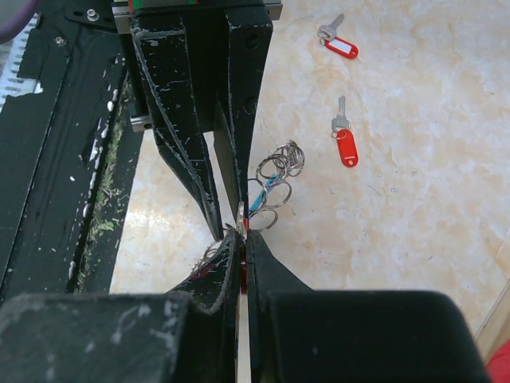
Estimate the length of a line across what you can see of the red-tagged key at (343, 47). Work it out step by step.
Real span ≈ 4.1 cm
Endpoints: (330, 40), (357, 54)
Span in pixels = √((357 - 330)² + (54 - 40)²) = 30 px
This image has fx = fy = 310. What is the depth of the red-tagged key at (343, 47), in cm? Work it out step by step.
Depth = focal length · real span / span in pixels = 310 · 4.1 / 30 = 42.4 cm
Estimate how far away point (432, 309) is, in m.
0.034
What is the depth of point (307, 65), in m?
0.408
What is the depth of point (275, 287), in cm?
8.1
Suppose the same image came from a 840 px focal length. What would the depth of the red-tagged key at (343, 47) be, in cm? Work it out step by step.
Depth = focal length · real span / span in pixels = 840 · 4.1 / 30 = 114.8 cm
